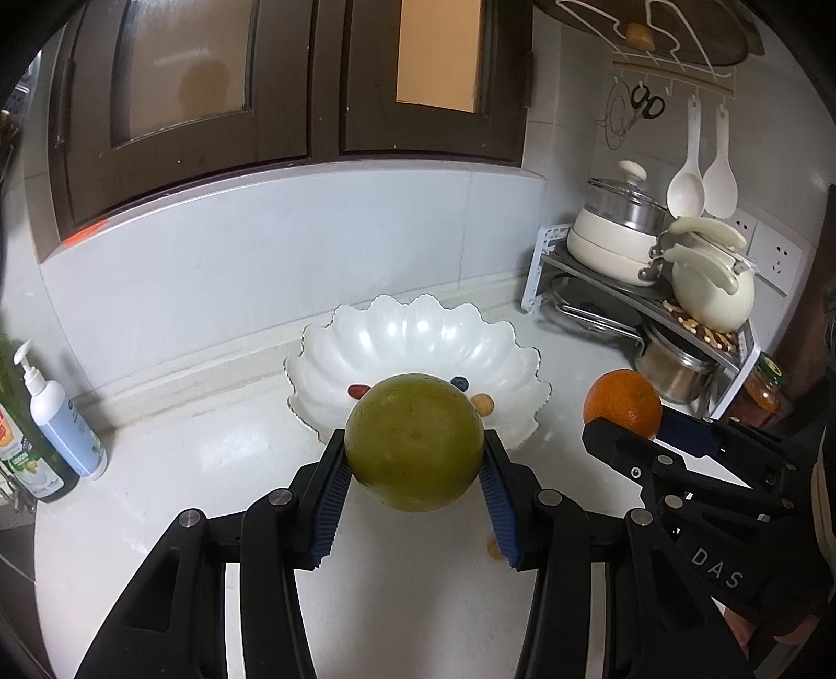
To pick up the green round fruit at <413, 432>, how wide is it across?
44 mm
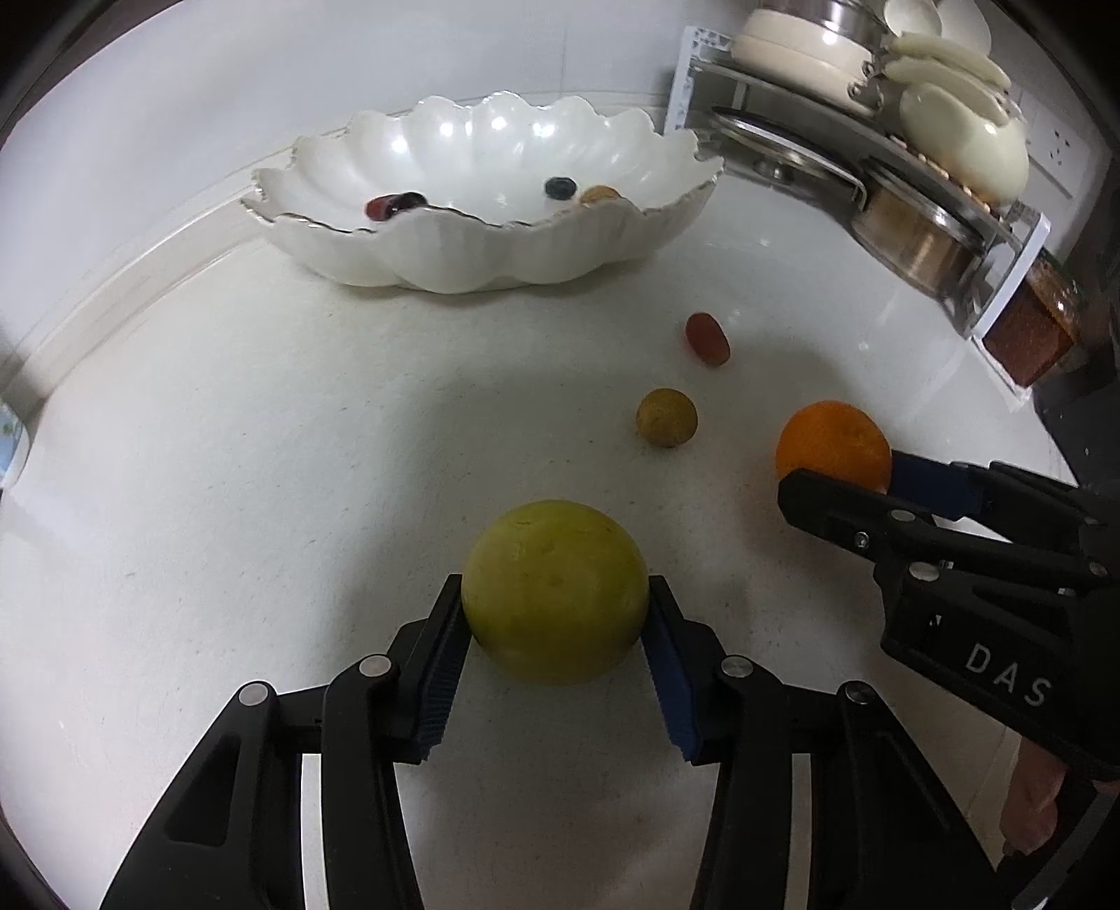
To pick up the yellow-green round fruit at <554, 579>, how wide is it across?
43 mm
